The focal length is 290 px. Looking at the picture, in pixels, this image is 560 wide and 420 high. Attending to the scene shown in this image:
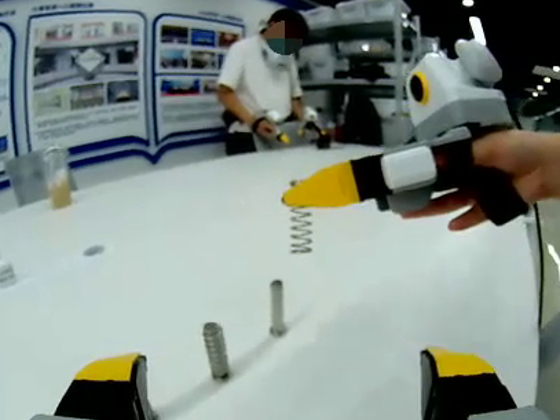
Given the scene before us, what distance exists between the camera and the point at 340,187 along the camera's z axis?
0.566ft

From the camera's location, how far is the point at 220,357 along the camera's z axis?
0.665ft

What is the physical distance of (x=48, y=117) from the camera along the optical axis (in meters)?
1.45

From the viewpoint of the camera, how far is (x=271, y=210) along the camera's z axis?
60.9cm

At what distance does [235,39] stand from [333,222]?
2555 mm

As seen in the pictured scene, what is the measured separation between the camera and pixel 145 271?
36.7 cm

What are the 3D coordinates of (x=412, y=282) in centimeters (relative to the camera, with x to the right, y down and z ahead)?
(16.8, 9.1, 33.5)

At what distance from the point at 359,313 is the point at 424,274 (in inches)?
5.08

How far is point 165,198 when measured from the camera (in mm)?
705

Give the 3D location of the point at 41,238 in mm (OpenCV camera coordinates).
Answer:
(-498, 56, 460)

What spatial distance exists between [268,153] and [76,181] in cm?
145.4

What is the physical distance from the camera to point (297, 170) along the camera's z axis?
3.361ft

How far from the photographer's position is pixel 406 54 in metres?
2.85

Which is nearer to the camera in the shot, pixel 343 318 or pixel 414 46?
pixel 343 318

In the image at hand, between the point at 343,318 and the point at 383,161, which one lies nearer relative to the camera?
the point at 383,161

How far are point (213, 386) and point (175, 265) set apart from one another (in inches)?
8.70

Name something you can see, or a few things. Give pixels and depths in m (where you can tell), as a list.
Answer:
- hanging spring (302,227)
- person (259,90): 1.480 m
- bare pin (277,305): 0.249 m

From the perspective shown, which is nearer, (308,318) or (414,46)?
(308,318)
